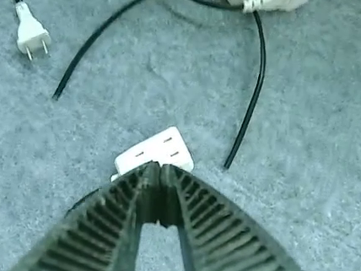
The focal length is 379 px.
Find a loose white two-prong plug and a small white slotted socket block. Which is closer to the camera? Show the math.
Loose white two-prong plug: pixel (30, 34), depth: about 28.8 cm
Small white slotted socket block: pixel (154, 146), depth: about 26.0 cm
Comparison: 26.0 < 28.8
Closer to the camera: small white slotted socket block
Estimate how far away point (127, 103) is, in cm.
28.9
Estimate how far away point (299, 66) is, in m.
0.30
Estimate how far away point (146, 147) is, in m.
0.26
